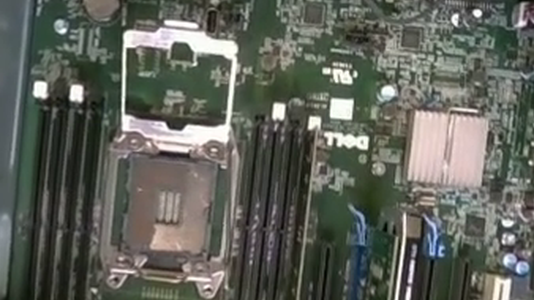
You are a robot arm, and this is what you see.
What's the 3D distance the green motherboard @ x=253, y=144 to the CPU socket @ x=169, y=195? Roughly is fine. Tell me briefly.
Somewhere around 57 mm.

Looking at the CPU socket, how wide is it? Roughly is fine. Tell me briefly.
roughly 73 mm

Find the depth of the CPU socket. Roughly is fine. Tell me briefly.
366 mm, roughly.

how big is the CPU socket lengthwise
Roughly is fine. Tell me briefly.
Looks like 145 mm.

